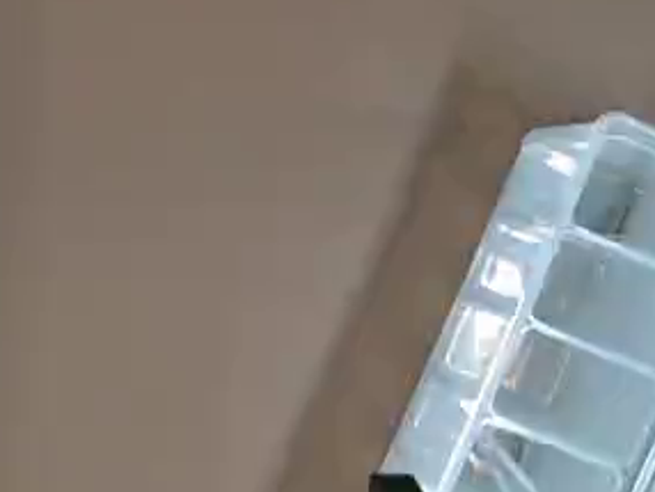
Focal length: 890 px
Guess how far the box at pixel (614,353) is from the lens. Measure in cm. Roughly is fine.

Estimated at 55 cm.

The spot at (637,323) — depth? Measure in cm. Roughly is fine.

57 cm, roughly.

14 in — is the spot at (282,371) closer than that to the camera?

no

